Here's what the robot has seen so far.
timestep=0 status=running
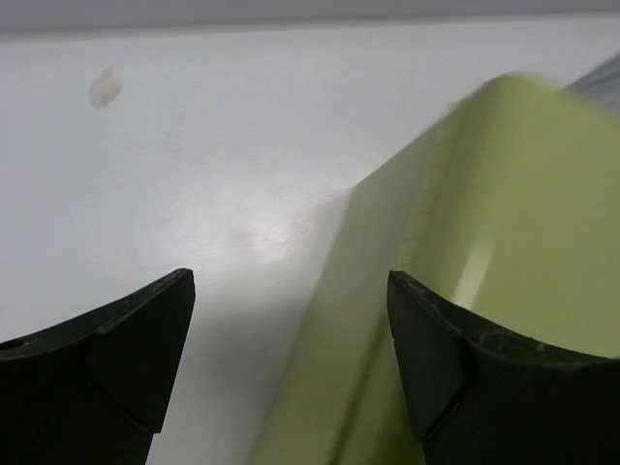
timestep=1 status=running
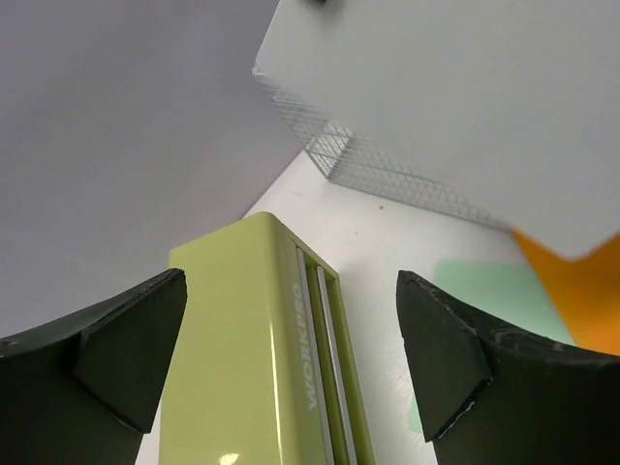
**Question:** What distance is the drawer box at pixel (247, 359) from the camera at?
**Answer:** I'd say 349 millimetres.

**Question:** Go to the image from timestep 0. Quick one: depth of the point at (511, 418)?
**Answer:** That's 61 millimetres.

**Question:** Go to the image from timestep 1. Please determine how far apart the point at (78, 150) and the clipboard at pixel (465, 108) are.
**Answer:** Estimated: 466 millimetres.

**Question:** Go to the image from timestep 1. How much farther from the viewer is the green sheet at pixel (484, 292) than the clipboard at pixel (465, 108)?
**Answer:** By about 218 millimetres.

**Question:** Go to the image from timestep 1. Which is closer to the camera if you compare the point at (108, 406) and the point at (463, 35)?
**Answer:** The point at (108, 406) is nearer.

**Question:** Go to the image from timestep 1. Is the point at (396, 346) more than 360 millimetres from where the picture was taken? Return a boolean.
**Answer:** True

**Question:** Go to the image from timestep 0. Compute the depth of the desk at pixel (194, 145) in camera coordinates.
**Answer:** About 323 millimetres.

